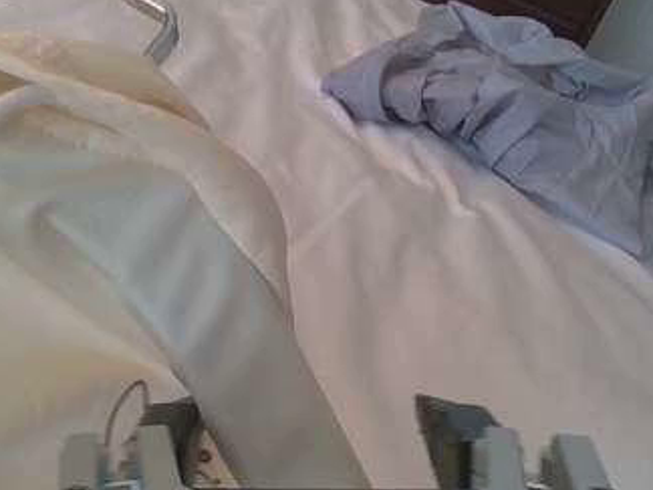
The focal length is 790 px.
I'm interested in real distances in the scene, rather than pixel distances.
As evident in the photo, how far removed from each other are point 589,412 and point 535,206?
1.084ft

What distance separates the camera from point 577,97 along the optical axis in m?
0.981

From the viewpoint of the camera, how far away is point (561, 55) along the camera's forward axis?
97.6 cm

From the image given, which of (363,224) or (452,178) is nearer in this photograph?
(363,224)

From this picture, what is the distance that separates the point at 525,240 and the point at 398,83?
0.722 feet

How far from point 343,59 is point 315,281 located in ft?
1.732

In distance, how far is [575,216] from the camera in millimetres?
829

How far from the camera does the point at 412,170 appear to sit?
0.783 metres

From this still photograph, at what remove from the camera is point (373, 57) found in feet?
2.794

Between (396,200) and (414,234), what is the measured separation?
0.167ft

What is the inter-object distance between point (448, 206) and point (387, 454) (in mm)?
339

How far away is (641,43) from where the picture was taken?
3.095 metres

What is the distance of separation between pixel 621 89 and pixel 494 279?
46.2 centimetres

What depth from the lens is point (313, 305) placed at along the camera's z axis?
52.7 cm

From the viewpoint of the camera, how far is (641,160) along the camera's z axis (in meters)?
0.924

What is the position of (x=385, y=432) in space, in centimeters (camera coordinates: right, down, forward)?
(3.4, 10.9, 46.6)

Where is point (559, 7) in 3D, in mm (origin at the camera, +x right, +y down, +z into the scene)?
(777, -799, 2690)

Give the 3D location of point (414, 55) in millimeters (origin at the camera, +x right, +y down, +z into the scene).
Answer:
(99, -216, 906)

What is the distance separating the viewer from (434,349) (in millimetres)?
543
